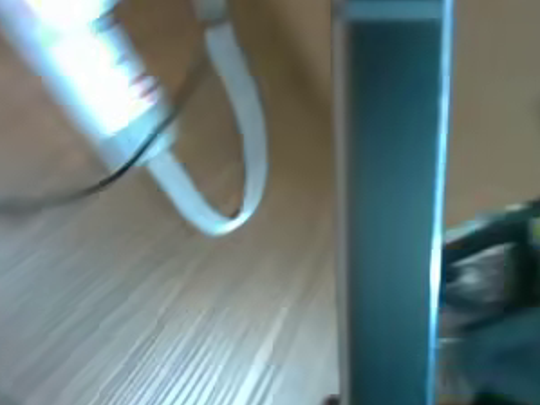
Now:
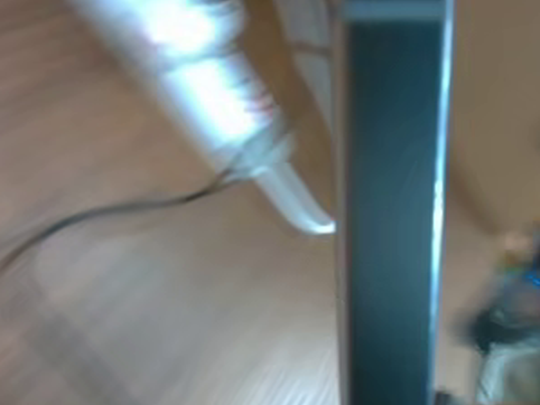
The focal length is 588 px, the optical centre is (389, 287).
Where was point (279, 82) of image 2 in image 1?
[178, 67]
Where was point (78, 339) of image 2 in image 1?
out of view
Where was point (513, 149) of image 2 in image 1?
hidden
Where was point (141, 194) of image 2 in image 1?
[5, 182]
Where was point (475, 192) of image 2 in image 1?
hidden
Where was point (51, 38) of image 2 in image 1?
out of view
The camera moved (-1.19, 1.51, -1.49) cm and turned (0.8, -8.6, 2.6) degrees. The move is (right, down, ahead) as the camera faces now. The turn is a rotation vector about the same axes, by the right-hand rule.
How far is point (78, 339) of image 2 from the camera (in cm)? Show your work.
Match in image 1: out of view, so can't triangulate
Depth by eye ≈ 35.2 cm
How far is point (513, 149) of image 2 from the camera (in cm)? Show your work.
Match in image 1: hidden, so can't triangulate
Depth by eye ≈ 86.4 cm
